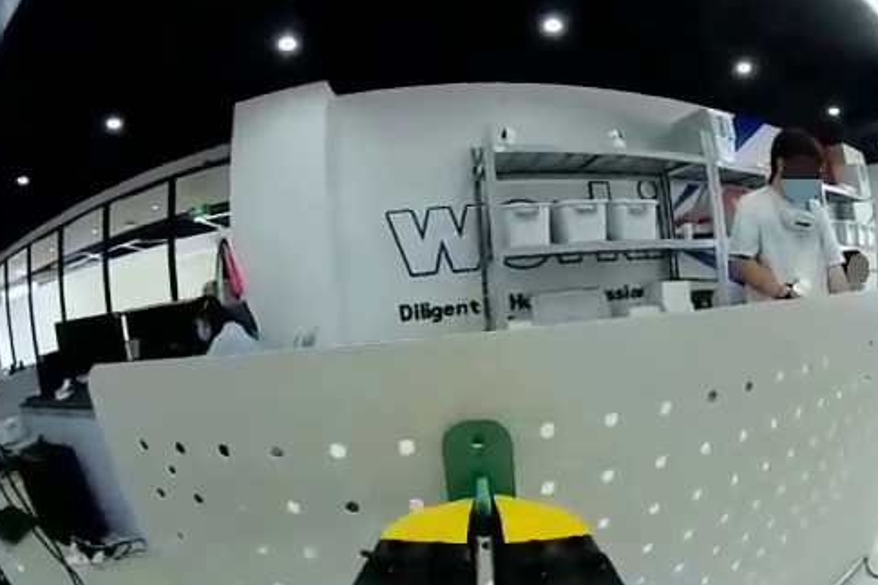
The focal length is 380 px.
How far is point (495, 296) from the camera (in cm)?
215.6
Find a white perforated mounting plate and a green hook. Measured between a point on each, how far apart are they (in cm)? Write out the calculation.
White perforated mounting plate: at (703, 457), depth ≈ 14.6 cm
Green hook: at (477, 464), depth ≈ 12.8 cm
Gap across the image ≈ 10.5 cm
Depth gap = 14.6 - 12.8 = 1.8 cm
Straight-line distance = sqrt(gap across the image^2 + depth gap^2) = sqrt(10.5^2 + 1.8^2) = 10.7 cm
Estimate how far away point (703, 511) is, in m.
0.151
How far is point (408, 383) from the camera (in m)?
0.127
